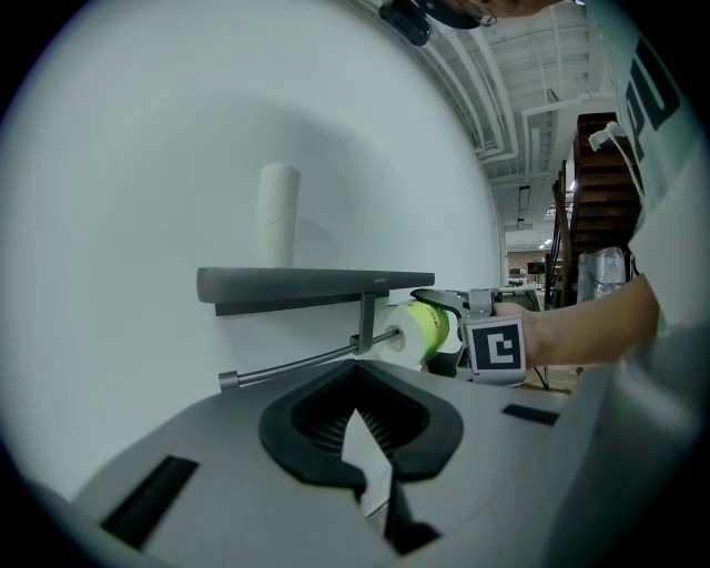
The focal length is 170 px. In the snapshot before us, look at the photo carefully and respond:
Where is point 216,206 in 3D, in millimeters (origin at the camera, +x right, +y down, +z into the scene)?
(-147, -80, 139)

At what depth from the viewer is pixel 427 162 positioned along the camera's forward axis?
438 mm

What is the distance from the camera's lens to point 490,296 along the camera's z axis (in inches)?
6.72

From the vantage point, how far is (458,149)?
0.771 m

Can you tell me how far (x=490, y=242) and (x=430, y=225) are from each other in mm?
1473

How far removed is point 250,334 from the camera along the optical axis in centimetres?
16.9

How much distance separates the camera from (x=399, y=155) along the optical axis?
340 mm

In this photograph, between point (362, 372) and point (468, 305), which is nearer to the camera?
point (362, 372)

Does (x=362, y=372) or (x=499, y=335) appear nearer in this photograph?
(x=362, y=372)

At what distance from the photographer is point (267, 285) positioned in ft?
0.313

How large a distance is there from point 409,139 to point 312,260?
457 millimetres

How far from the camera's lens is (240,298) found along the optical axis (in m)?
0.086

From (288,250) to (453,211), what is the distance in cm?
67.2

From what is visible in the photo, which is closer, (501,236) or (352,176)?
(352,176)

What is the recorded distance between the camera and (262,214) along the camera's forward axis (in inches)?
5.07

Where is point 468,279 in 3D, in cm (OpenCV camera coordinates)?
(55.6, -1.6, 72.9)

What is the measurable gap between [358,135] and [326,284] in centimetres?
31.1

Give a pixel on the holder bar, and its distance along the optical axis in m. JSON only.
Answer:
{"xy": [294, 365], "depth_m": 0.144}
